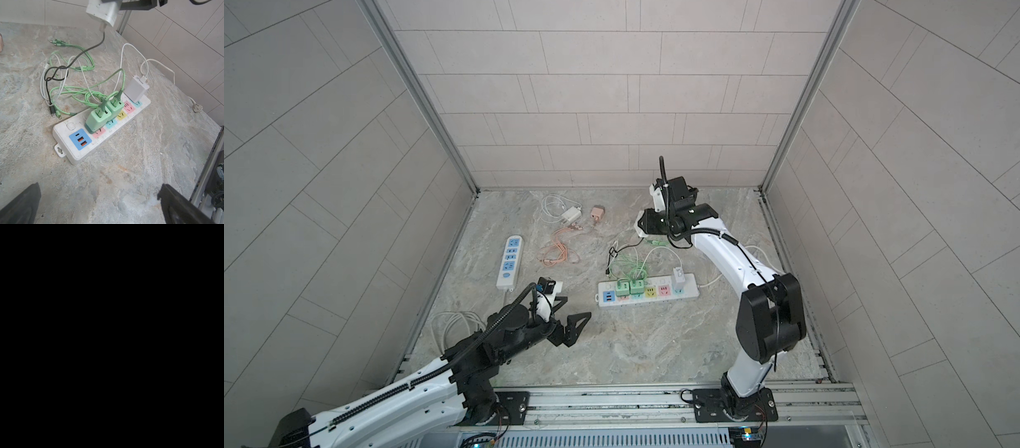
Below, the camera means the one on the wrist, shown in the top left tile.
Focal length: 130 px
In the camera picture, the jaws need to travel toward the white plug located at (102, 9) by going up.
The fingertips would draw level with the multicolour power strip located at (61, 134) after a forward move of 14.1 centimetres.
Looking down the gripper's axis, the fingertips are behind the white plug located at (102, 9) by 22.5 centimetres.
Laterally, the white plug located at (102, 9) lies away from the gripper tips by 0.8 centimetres right.
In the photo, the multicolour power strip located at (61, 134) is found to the left of the gripper.
